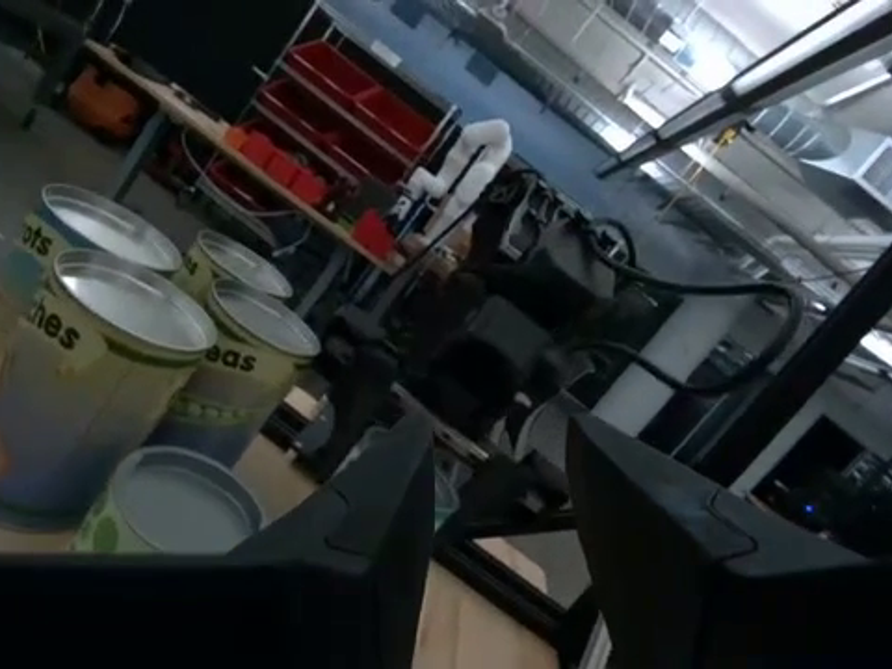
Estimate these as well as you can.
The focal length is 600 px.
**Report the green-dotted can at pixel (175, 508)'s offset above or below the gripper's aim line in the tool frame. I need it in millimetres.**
81 mm down

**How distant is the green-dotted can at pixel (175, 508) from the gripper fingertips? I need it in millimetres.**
169 mm

